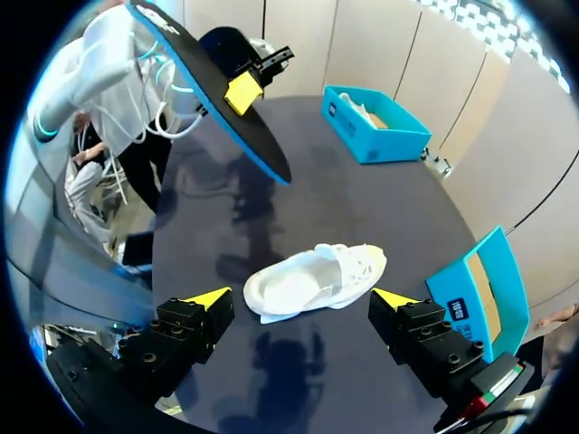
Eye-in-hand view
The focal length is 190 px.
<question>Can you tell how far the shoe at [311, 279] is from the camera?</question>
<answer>35.7 cm.</answer>
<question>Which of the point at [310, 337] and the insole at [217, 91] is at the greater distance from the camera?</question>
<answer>The point at [310, 337].</answer>
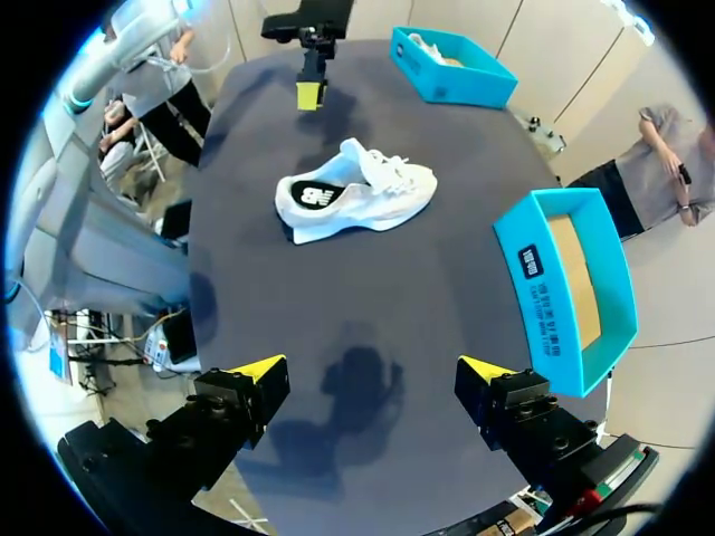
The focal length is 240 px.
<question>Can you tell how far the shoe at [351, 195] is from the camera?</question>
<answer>32.6 cm.</answer>
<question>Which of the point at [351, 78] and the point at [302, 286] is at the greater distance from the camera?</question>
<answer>The point at [351, 78].</answer>
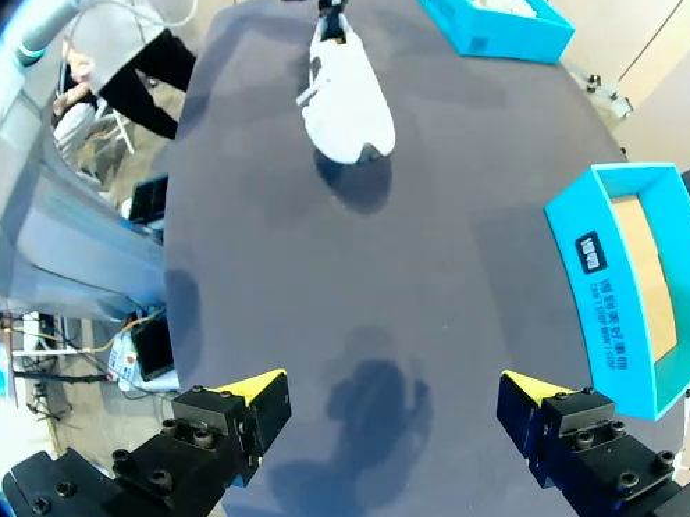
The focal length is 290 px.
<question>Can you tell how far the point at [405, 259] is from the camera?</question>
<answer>40.2 cm.</answer>
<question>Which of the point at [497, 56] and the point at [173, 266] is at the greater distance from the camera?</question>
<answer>The point at [497, 56].</answer>
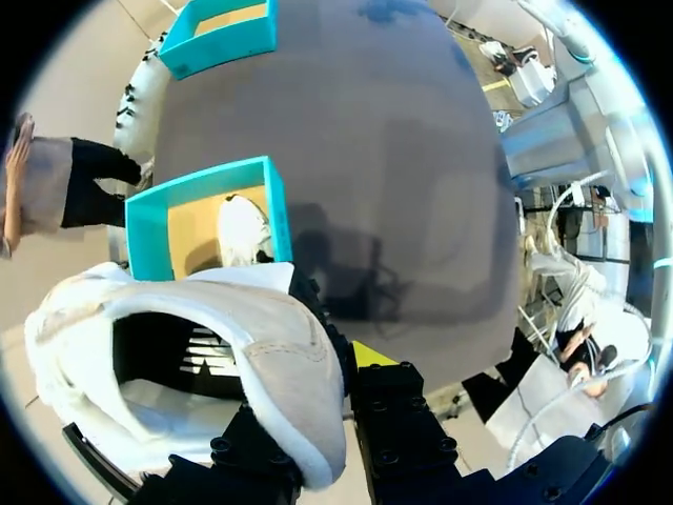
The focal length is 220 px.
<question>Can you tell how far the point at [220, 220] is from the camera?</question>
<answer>36.4 cm.</answer>
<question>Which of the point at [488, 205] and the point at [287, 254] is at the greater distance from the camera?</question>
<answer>The point at [488, 205].</answer>
